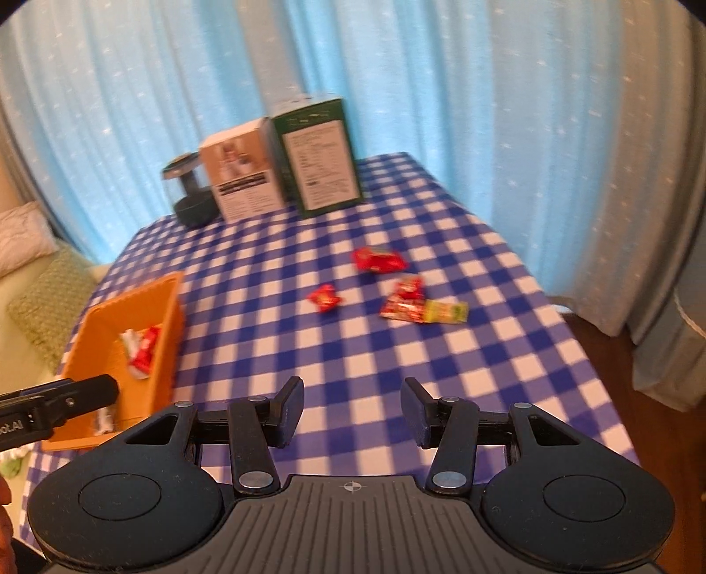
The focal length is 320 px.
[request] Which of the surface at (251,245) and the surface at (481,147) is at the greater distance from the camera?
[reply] the surface at (481,147)
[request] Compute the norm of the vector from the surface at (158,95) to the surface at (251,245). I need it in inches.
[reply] 26.5 inches
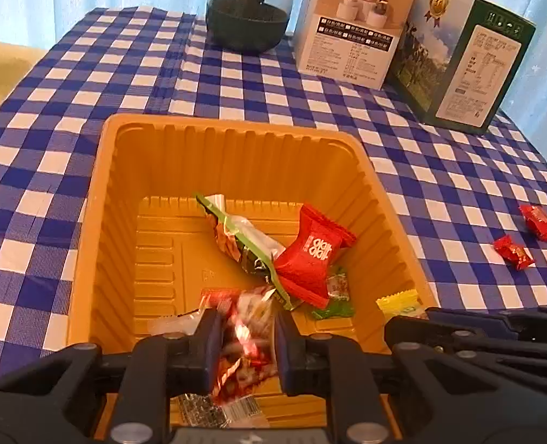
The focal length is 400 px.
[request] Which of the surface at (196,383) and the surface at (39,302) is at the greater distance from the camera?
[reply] the surface at (39,302)
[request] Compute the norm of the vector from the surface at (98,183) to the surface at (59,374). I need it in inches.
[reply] 7.2 inches
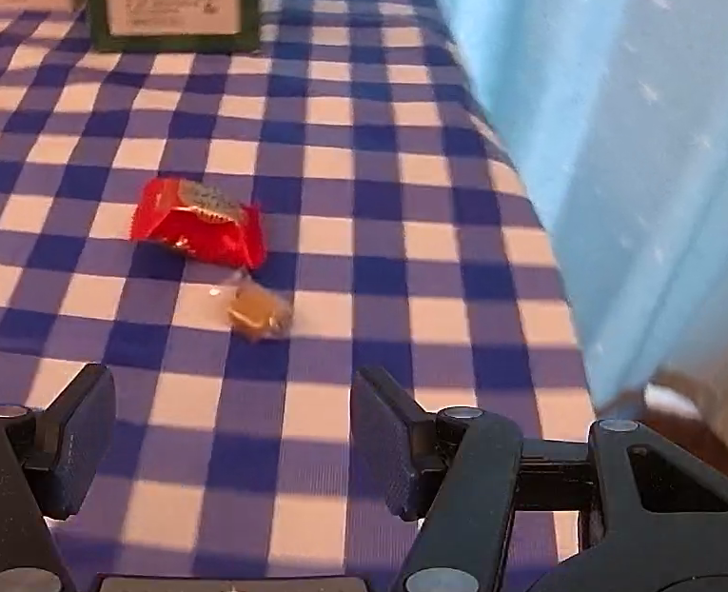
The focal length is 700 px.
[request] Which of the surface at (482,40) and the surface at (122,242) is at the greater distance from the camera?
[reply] the surface at (482,40)
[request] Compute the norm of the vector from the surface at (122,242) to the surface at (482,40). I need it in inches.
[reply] 22.8 inches
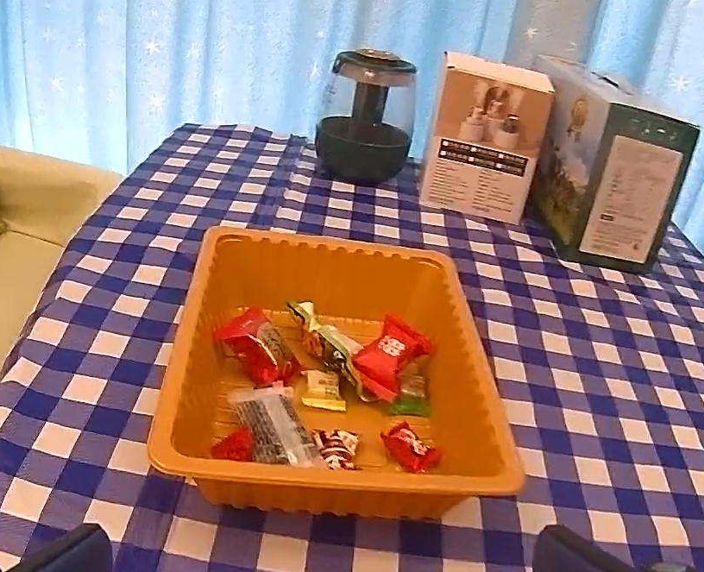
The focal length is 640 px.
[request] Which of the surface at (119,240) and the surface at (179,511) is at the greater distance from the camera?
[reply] the surface at (119,240)
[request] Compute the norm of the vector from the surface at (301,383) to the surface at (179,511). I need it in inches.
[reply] 5.9 inches
